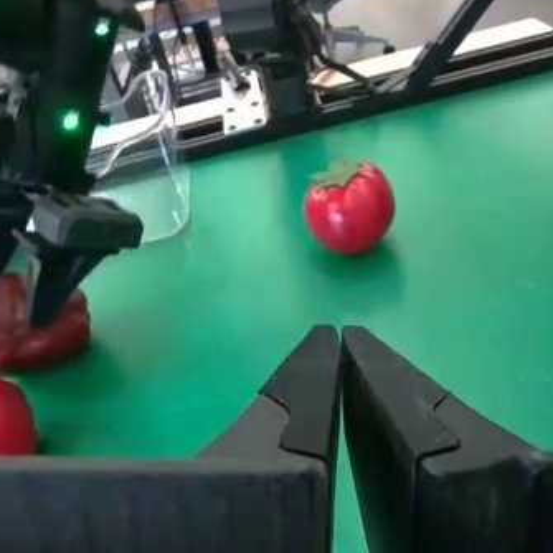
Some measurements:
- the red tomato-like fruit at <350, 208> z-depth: 14.9 inches
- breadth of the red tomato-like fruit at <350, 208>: 2.6 inches
